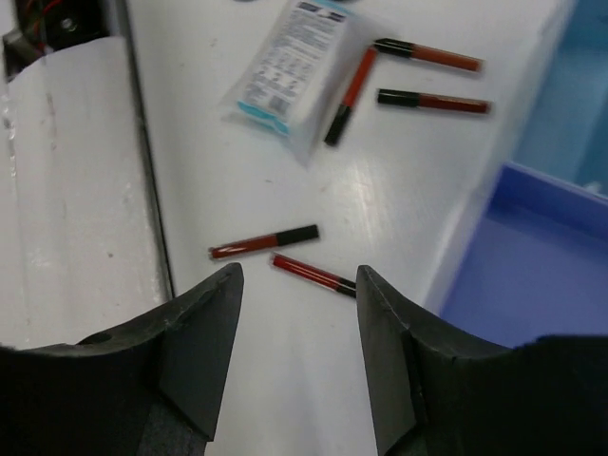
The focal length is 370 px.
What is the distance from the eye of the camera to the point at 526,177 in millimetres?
258

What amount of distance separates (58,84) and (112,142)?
9.9 centimetres

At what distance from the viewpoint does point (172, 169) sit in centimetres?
37.2

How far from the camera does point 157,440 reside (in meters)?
0.074

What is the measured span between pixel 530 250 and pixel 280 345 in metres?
0.229

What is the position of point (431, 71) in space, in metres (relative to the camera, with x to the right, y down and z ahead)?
(0.113, -0.146, 0.351)

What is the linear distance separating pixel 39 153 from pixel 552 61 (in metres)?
0.515

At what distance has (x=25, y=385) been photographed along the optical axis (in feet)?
0.139

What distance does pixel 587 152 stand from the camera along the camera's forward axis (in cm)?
31.3

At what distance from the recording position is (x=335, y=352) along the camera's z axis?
0.323m

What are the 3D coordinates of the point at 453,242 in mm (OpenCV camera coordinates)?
(121, 15, 318)

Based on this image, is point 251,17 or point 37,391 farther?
point 251,17

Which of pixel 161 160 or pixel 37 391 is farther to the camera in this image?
pixel 161 160

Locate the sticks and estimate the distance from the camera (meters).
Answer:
(264, 243), 0.339 meters

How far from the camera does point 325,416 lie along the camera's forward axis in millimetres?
316

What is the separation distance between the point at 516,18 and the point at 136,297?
0.446 metres

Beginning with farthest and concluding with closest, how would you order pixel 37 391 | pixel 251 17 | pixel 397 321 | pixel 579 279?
1. pixel 251 17
2. pixel 579 279
3. pixel 397 321
4. pixel 37 391

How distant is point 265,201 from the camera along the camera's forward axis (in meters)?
0.353
